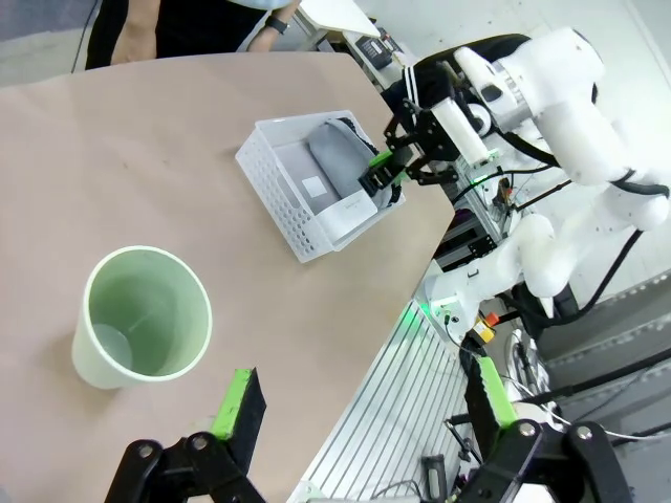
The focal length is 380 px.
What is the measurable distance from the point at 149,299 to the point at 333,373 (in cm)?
31.0

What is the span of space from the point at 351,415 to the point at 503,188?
5.876ft

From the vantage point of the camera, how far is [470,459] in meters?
0.808

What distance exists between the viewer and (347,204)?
575mm

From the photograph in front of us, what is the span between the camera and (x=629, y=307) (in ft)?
8.738

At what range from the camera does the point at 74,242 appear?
12.94 inches

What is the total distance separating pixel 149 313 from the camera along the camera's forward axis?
0.973ft

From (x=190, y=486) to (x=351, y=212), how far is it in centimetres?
50.1

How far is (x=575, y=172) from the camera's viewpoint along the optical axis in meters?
0.438

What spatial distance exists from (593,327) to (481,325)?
265.2 centimetres

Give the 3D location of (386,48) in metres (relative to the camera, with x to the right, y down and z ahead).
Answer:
(0.246, -1.022, 1.663)

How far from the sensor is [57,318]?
290 millimetres

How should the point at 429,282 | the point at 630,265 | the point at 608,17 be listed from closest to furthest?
the point at 429,282
the point at 608,17
the point at 630,265

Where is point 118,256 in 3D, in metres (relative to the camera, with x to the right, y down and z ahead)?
(-0.140, -0.001, 0.218)

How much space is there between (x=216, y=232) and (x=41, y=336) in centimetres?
25.6

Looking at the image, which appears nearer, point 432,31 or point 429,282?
point 429,282

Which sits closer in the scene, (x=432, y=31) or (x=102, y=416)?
(x=102, y=416)

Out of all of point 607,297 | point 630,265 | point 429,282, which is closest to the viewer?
point 429,282

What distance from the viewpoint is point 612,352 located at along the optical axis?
2579 mm

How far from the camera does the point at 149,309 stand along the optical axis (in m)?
0.292

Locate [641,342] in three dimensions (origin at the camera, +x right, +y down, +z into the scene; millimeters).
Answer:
(2547, 709, 2388)

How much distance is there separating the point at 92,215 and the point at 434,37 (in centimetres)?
308.5

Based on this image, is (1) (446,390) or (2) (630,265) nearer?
(1) (446,390)
